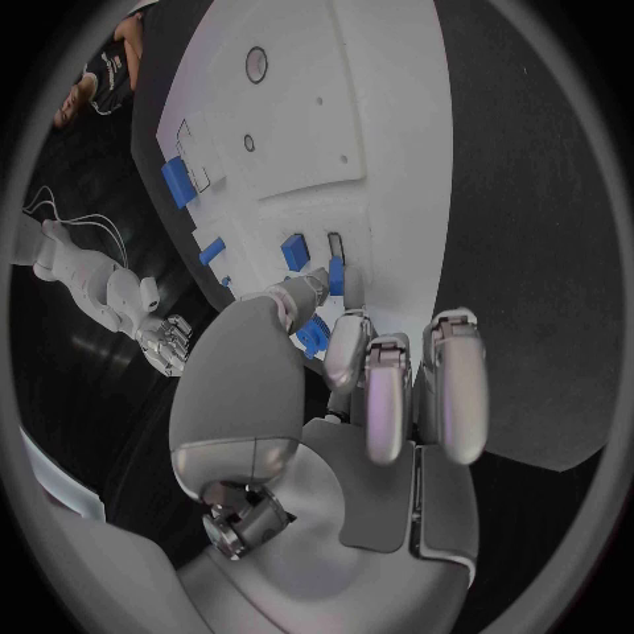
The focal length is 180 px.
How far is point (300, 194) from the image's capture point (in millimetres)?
131

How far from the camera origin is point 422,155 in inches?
2.81

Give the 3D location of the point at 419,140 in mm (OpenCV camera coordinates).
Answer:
(52, -75, 67)

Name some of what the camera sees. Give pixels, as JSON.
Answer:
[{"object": "small blue peg", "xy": [337, 276]}]

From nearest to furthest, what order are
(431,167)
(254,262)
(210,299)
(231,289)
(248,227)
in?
1. (431,167)
2. (248,227)
3. (254,262)
4. (231,289)
5. (210,299)

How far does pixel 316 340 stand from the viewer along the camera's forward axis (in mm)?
229

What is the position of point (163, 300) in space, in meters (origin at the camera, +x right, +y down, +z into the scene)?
(-0.920, -0.082, 0.806)

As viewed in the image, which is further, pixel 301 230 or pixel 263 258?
pixel 263 258

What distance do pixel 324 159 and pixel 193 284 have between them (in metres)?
1.172

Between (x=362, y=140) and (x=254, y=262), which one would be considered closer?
(x=362, y=140)

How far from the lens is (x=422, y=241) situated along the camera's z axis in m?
0.101

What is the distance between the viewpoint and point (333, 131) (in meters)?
0.082

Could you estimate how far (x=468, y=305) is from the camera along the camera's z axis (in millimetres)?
107

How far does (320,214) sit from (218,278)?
282 mm

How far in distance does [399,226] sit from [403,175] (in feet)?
0.091

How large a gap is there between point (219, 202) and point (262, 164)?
0.113 m

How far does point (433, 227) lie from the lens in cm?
9.1

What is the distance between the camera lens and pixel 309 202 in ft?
0.428
